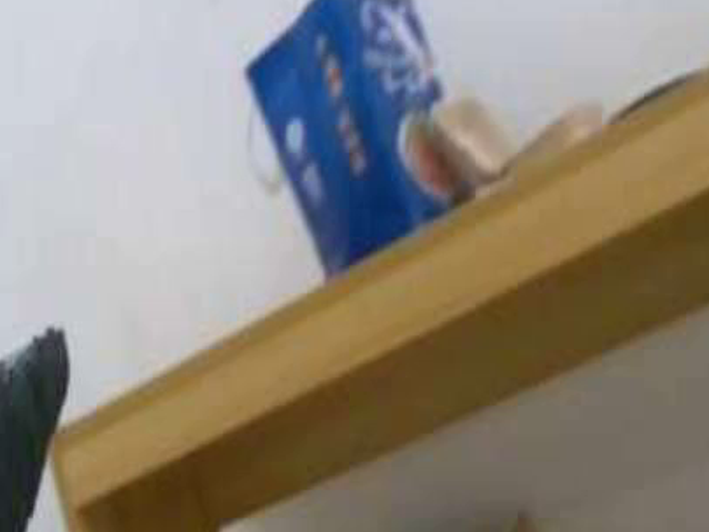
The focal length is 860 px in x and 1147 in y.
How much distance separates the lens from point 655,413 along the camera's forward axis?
1.48m

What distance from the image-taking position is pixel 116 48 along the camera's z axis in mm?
1784

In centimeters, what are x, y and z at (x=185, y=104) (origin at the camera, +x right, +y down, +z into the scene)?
(-33.7, -23.9, 173.6)

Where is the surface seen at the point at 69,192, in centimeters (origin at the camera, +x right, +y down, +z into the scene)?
(-60.8, -11.5, 184.0)

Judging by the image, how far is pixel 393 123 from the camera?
4.167 ft

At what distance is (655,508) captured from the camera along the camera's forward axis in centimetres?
147.2

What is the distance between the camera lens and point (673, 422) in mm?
1464

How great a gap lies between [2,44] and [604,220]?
54.39 inches

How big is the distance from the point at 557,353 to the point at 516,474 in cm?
20.8

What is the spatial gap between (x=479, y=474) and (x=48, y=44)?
3.686 feet

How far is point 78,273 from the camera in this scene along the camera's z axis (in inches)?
72.50

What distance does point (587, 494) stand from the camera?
151.6 centimetres

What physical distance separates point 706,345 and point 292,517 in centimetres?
83.1

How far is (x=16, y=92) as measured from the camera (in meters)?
1.88

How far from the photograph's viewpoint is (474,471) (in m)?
1.59

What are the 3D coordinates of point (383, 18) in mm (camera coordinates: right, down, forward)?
(46, -281, 1336)
